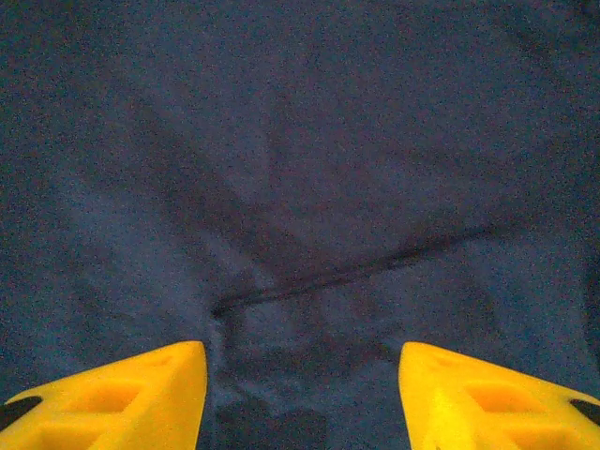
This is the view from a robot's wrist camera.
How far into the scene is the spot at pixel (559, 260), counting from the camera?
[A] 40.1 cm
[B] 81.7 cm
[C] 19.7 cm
[C]
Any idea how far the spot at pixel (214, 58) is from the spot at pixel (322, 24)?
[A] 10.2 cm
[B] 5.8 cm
[B]
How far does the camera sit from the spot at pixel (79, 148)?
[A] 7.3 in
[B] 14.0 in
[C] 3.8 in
[A]
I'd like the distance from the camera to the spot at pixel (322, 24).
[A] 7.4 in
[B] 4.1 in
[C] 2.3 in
[A]
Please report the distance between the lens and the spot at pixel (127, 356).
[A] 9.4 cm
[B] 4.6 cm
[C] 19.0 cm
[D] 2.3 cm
[C]
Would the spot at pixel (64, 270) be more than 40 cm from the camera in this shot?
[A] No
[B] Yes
[A]
